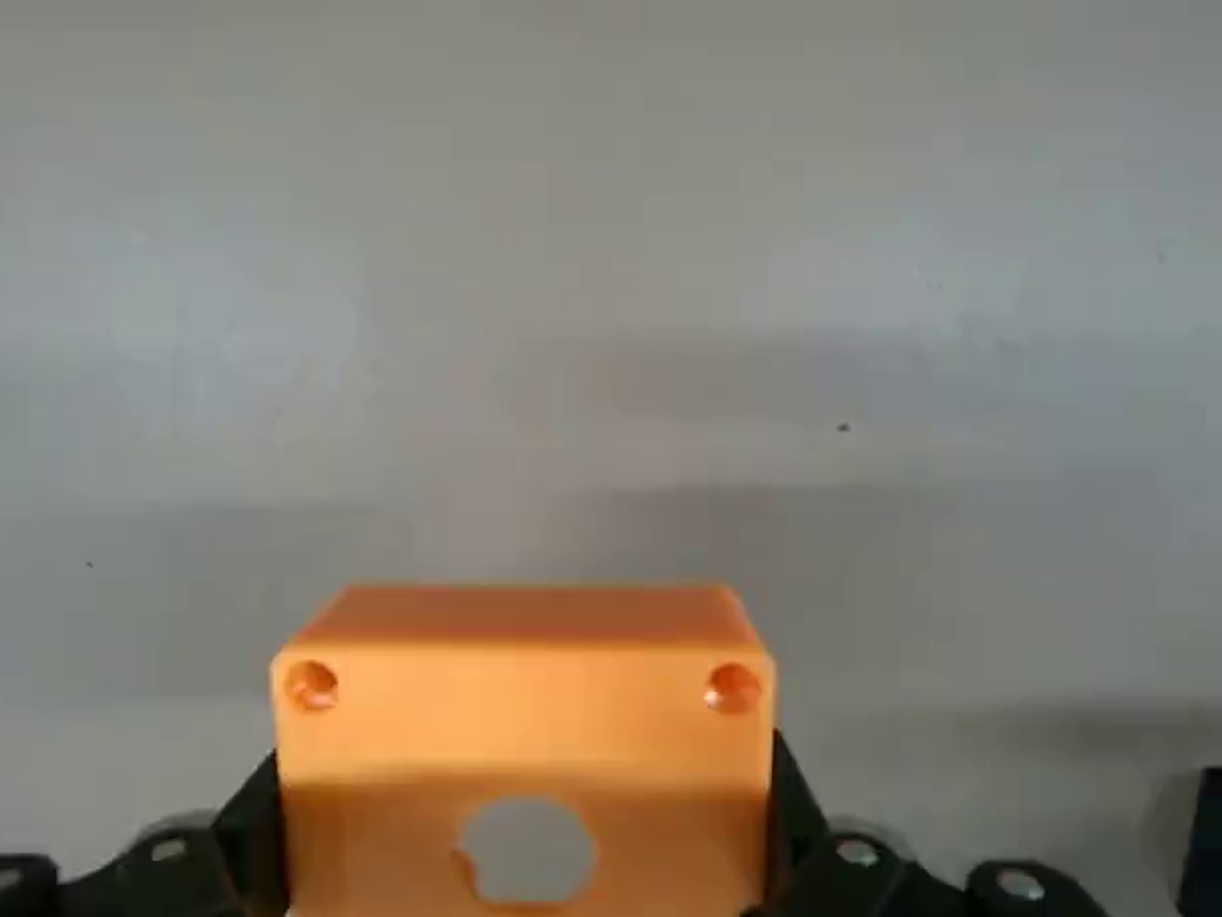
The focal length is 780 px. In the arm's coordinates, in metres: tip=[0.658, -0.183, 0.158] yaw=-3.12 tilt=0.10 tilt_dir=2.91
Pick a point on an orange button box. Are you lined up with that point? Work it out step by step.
Orange button box: at (527, 755)
Going straight down, the gripper lands at: (530, 560)
Error right in the image ≈ -0.003 m
Error up in the image ≈ 0.017 m (as if seen from straight overhead; perspective puts the point's pixel below the landing spot)
Image right, in the arm's axes = (cos(yaw), sin(yaw)) = (cos(-3.12), sin(-3.12)) = (-1.000, -0.022)
Image up, in the arm's axes = (-sin(yaw), cos(yaw)) = (0.022, -1.000)
Move = error right × image right + error up × image up = -0.003 × (-1.000, -0.022) + 0.017 × (0.022, -1.000) = (0.003, -0.017) m
Goal = tip + move = (0.658, -0.183) + (0.003, -0.017) = (0.661, -0.200) m
Length of the move = √(0.003² + (-0.017)²) = 0.017 m
Lined up (within 0.02 m)? 0.017 < 0.02, so yes
